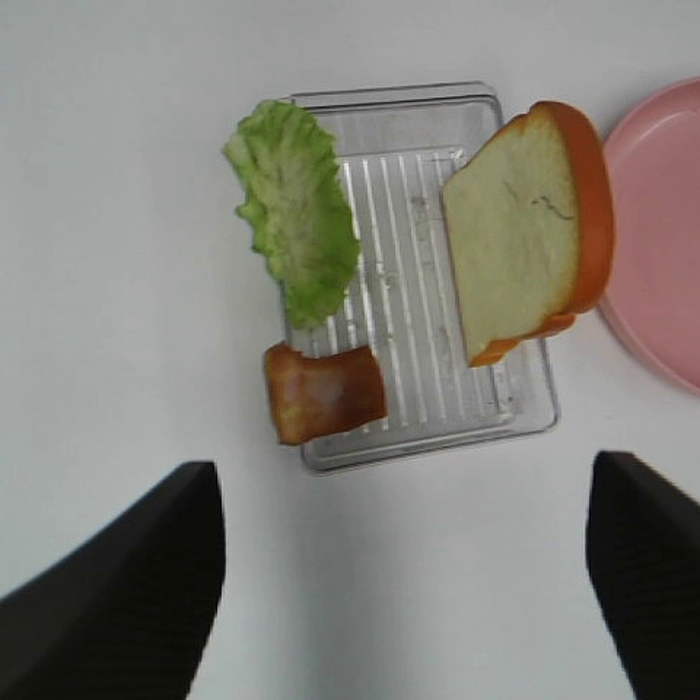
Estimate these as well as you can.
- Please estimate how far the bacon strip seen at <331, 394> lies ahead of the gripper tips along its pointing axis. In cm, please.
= 24.9
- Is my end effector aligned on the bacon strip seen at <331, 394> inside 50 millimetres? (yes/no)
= no
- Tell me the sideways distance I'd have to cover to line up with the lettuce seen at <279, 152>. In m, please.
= left: 0.059
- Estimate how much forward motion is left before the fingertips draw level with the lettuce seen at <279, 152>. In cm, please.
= 27.7
